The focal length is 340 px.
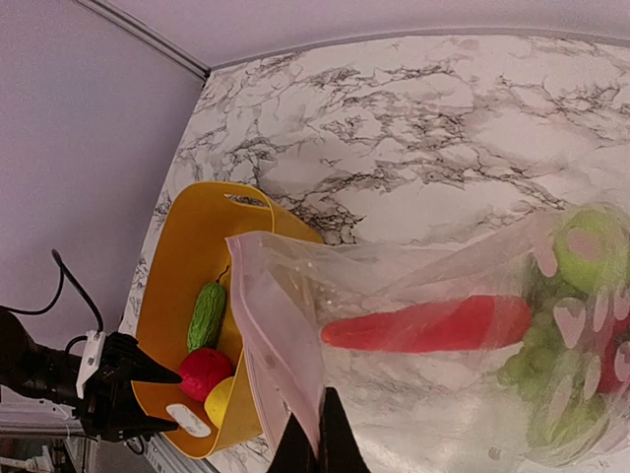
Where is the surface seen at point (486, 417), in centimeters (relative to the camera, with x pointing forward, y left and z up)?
(25.4, -16.7, -17.1)

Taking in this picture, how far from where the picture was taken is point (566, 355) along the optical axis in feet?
0.719

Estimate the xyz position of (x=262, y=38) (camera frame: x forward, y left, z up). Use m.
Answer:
(0.591, 0.088, 0.382)

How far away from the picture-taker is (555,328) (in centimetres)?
23.2

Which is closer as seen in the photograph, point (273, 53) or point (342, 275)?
point (342, 275)

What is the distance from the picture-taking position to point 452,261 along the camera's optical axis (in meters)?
0.318

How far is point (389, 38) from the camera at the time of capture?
17.30 inches

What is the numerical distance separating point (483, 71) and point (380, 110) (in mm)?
145

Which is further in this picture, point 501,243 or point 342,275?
point 342,275

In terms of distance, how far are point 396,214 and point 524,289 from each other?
0.161 metres

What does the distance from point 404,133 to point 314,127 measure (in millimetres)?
143

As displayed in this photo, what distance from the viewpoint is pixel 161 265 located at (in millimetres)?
437

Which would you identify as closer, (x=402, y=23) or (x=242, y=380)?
(x=242, y=380)

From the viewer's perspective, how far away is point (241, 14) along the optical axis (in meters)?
0.525

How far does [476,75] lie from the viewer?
0.346m

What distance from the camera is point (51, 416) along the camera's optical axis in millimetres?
600

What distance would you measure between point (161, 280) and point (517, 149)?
0.469 metres
